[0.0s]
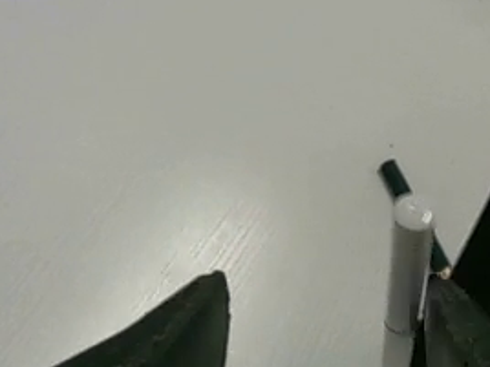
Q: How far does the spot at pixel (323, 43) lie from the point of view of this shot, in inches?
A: The camera is 22.9 inches from the spot at pixel (323, 43).
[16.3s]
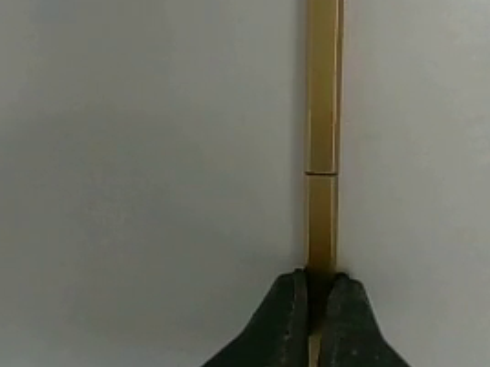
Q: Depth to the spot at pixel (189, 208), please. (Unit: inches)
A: I'd estimate 5.8 inches.
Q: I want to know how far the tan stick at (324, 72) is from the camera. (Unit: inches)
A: Estimated at 5.2 inches.
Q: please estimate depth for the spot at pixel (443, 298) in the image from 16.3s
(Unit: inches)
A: The depth is 5.7 inches.
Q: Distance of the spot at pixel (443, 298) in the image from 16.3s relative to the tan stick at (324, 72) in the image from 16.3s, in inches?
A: About 2.1 inches apart.
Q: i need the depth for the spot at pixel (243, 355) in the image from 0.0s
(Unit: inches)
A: Roughly 17.6 inches.
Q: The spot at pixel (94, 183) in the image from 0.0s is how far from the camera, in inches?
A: 18.6 inches or so.
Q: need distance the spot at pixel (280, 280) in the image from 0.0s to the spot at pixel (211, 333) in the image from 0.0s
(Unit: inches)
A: It comes to 13.5 inches.
